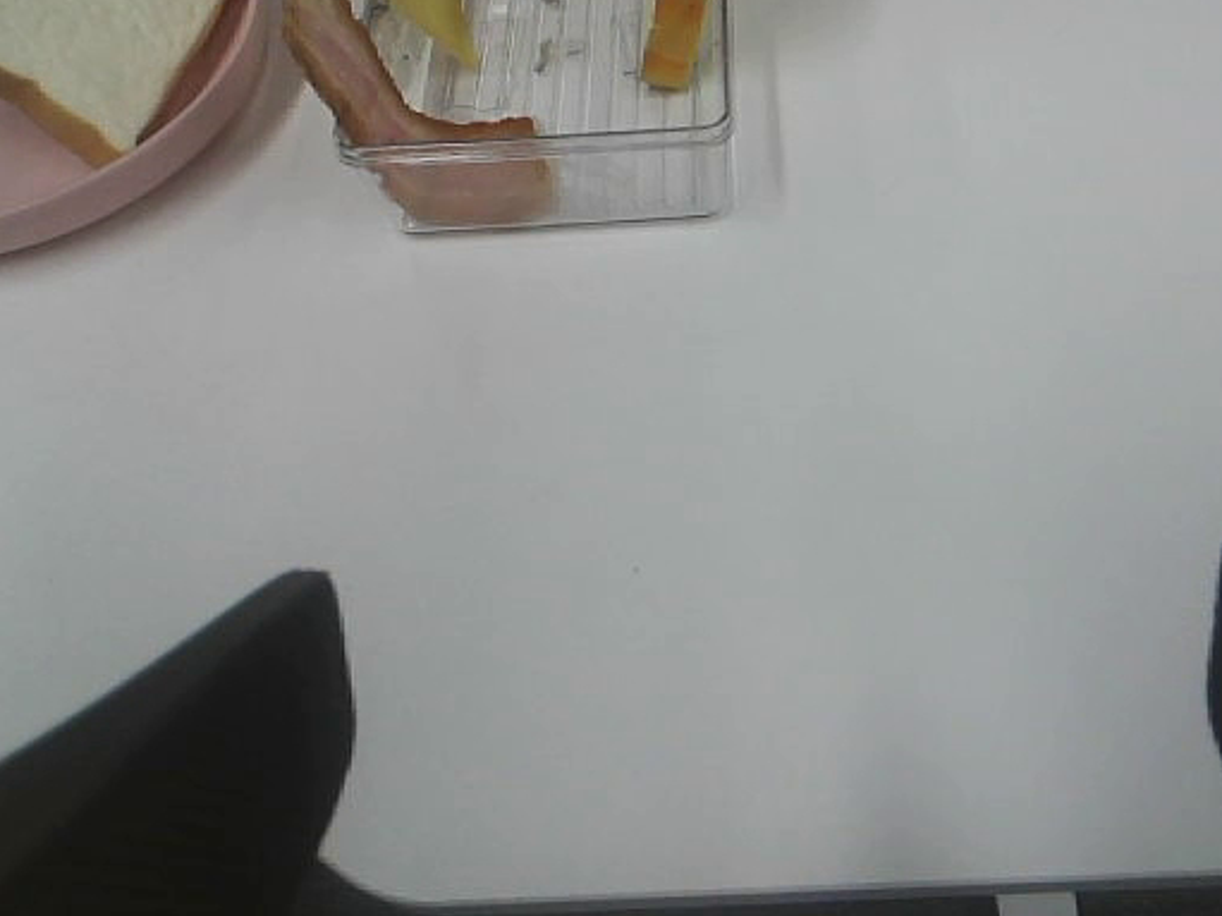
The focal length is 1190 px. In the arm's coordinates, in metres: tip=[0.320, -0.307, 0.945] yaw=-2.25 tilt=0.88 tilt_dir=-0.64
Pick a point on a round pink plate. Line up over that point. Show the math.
Round pink plate: at (51, 194)
Where the gripper would land: (777, 860)
Gap right in the picture ~ -0.246 m
Gap up in the picture ~ 0.213 m
Picture right, in the arm's axes = (cos(yaw), sin(yaw)) = (cos(-2.25), sin(-2.25)) = (-0.628, -0.778)
Picture up, in the arm's axes = (-sin(yaw), cos(yaw)) = (0.778, -0.628)
Move = gap right * picture right + gap up * picture up = -0.246 * (-0.628, -0.778) + 0.213 * (0.778, -0.628) = (0.320, 0.058) m
Goal = tip + move = (0.320, -0.307) + (0.320, 0.058) = (0.640, -0.249) m
Length of the move = sqrt(0.320**2 + 0.058**2) = 0.325 m
Lined up already (within 0.02 m)? 0.325 >= 0.02, so no
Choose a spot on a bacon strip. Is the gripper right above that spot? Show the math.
Bacon strip: at (326, 39)
Where the gripper would land: (777, 860)
Gap right in the picture ~ -0.142 m
Gap up in the picture ~ 0.239 m
Picture right, in the arm's axes = (cos(yaw), sin(yaw)) = (cos(-2.25), sin(-2.25)) = (-0.628, -0.778)
Picture up, in the arm's axes = (-sin(yaw), cos(yaw)) = (0.778, -0.628)
Move = gap right * picture right + gap up * picture up = -0.142 * (-0.628, -0.778) + 0.239 * (0.778, -0.628) = (0.275, -0.040) m
Goal = tip + move = (0.320, -0.307) + (0.275, -0.040) = (0.595, -0.347) m
Length of the move = sqrt(0.275**2 + (-0.040)**2) = 0.278 m
Lined up (within 0.02 m)? 0.278 >= 0.02, so no
